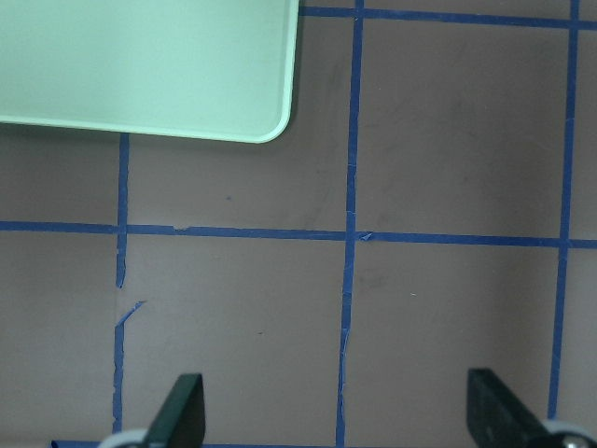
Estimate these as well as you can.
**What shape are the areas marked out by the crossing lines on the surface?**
They are roughly rectangular.

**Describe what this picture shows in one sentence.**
A pale green tray with a rounded corner sits at the top left of a grey-brown surface marked with a grid of blue lines, with two dark gripper fingers at the bottom edge.

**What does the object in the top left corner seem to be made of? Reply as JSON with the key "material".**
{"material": "plastic"}

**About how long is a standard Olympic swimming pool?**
50 metres

**Depth estimate for pixel (329, 189), please. Round it. Tell me briefly.**
Pixel (329, 189) sits about 47 centimetres away.

**From the viewpoint of this shot, is the tray at (141, 65) under 94 centimetres away? (Y/N)**
Y

